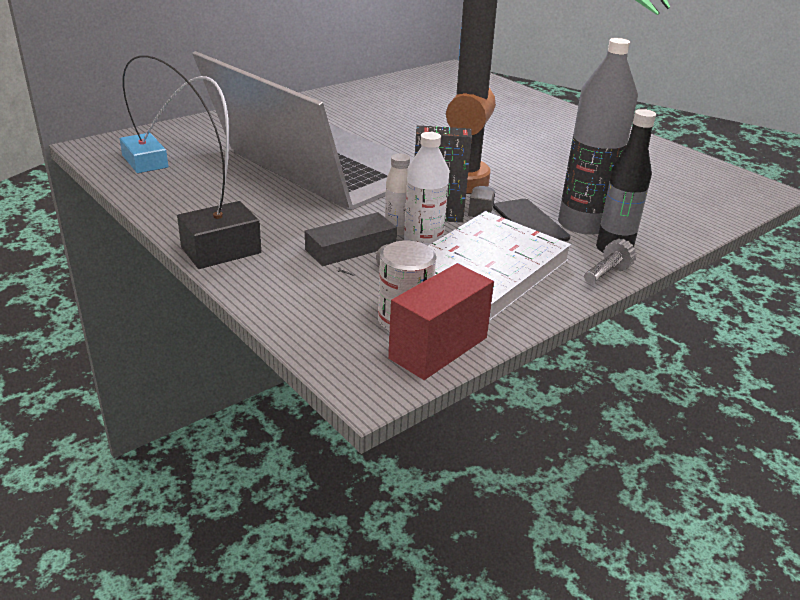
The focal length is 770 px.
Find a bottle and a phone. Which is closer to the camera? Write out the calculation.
Bottle: at (426, 192), depth ~ 117.9 cm
Phone: at (530, 217), depth ~ 133.2 cm
Depths: 117.9 < 133.2
Closer: bottle
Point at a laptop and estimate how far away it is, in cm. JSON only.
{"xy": [295, 137], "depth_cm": 130.3}
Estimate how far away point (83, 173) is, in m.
1.42
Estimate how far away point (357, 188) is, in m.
1.39
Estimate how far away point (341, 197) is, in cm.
132.8
